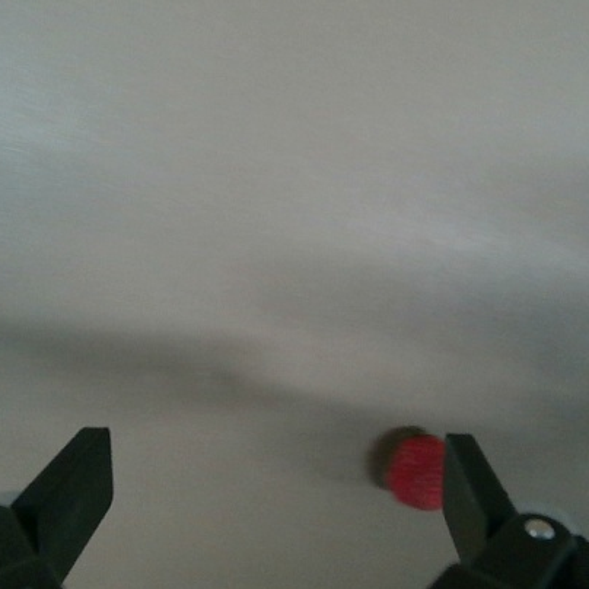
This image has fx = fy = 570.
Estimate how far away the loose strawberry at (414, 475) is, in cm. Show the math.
Actual span ≈ 3.0 cm
Endpoints: (412, 508), (417, 434)
Span in pixels = sqrt((417 - 412)^2 + (508 - 434)^2) = 74 px
Depth = focal length * actual span / span in pixels = 570 * 3.0 / 74 = 23.1 cm
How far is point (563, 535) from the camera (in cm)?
10.2
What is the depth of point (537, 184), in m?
0.253
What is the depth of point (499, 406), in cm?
25.8
